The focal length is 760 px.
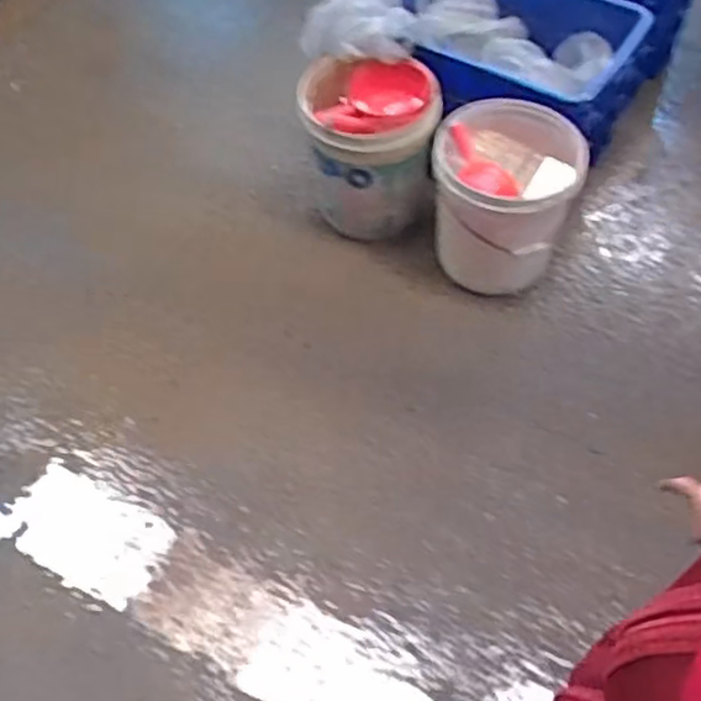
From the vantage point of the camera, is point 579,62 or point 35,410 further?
point 579,62

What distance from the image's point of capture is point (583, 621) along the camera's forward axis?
56.49 inches

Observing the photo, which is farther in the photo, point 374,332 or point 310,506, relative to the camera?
point 374,332

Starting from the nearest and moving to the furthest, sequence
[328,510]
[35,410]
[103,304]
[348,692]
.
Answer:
1. [348,692]
2. [328,510]
3. [35,410]
4. [103,304]

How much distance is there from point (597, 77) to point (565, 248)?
439 mm

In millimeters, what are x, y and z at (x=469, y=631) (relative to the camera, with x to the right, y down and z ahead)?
(225, 530, 1437)

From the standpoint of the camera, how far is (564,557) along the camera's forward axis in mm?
1519

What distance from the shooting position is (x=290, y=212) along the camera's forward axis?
6.937ft

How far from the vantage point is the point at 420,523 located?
1.576 meters

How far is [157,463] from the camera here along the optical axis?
1.645m

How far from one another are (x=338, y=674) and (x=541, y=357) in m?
0.870

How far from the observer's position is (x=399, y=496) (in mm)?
1616

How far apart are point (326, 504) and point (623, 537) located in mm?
607

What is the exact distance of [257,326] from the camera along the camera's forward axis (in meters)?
1.858

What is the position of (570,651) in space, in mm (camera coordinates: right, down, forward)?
(406, 554, 1402)

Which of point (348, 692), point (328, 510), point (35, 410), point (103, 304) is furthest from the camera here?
point (103, 304)

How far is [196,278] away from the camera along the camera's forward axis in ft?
6.399

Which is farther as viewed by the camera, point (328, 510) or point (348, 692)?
point (328, 510)

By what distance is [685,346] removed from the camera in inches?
73.29

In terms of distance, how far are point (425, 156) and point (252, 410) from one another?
2.454 feet

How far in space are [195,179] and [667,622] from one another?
200.1cm

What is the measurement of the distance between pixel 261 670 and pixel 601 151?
5.727ft

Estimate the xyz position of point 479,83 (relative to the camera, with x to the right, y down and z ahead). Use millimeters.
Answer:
(331, -685, 1947)
